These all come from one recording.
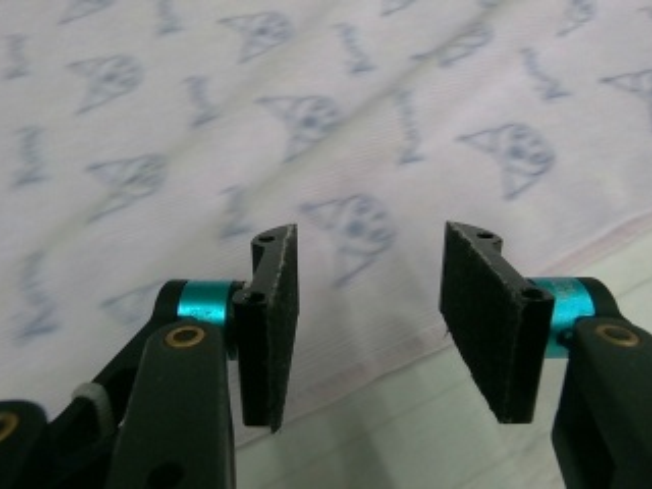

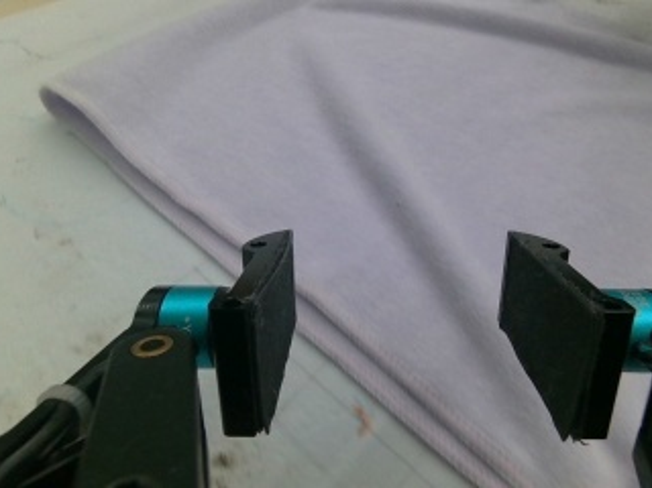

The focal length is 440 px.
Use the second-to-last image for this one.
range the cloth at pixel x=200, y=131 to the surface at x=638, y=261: 5.5in
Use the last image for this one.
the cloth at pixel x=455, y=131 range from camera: 10.1in
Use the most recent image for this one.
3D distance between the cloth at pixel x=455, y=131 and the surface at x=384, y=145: 1.8in
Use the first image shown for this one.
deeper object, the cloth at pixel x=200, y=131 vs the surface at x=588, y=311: the cloth at pixel x=200, y=131
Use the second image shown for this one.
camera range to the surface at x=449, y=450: 6.0in
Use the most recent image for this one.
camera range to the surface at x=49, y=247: 8.0in
